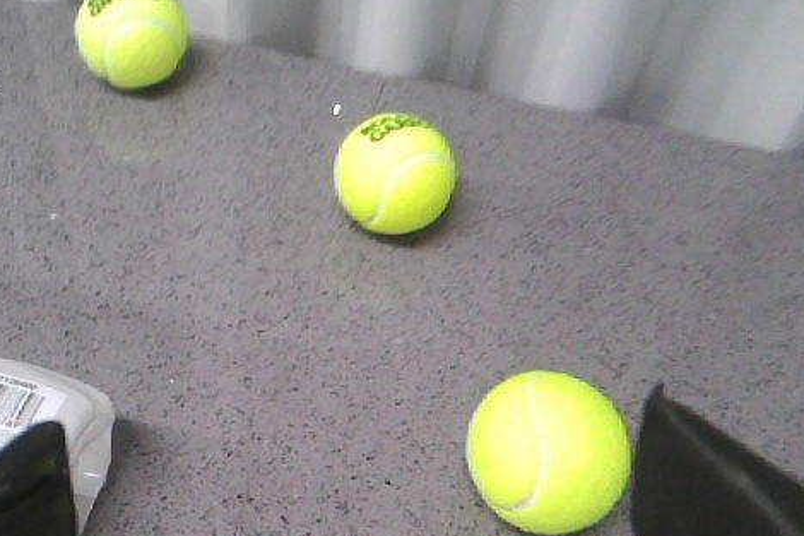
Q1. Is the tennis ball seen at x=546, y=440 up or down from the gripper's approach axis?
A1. down

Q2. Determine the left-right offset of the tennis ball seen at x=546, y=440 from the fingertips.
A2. 7.7 cm right

